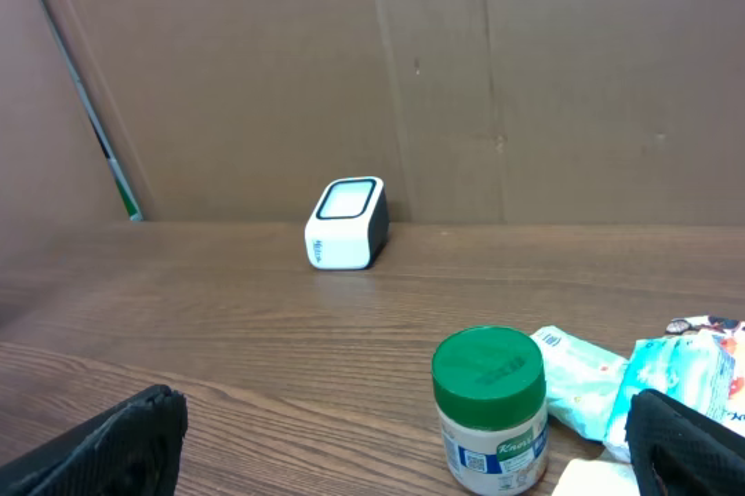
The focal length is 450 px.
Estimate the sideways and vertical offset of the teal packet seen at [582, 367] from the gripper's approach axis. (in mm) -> right: 121 and down: 144
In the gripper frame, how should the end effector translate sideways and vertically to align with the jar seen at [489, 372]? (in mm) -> right: 41 and down: 98
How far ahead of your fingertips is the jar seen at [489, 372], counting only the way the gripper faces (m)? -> 0.13
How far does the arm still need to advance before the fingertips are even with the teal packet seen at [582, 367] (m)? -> 0.19
